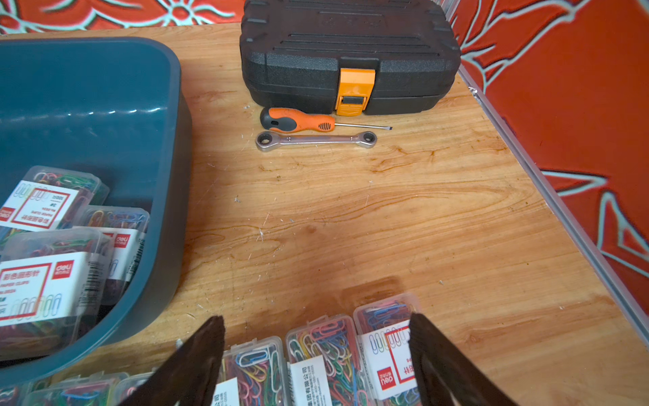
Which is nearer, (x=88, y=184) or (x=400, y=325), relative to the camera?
(x=400, y=325)

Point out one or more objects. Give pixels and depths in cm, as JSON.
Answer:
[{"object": "tray", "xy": [168, 176], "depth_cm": 15.1}]

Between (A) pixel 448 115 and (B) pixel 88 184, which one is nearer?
(B) pixel 88 184

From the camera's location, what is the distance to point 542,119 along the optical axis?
0.321 metres

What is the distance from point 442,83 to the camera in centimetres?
25.4

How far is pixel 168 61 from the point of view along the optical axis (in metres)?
0.203

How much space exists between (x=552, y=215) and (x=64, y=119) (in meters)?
0.534

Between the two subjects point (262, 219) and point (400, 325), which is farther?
point (262, 219)

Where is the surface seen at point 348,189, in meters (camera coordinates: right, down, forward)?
(0.033, -0.008, 0.241)

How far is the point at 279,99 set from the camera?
0.836 feet

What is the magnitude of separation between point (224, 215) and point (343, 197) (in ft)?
0.391

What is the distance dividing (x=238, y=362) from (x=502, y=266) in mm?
241

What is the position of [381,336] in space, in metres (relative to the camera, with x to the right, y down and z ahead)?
(0.045, 0.091, 0.161)

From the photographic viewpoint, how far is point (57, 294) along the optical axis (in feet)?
0.440

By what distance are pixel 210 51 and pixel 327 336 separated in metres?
0.365

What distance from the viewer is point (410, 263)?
0.211m

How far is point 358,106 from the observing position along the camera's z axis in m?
0.265

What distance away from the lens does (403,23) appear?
0.263 m
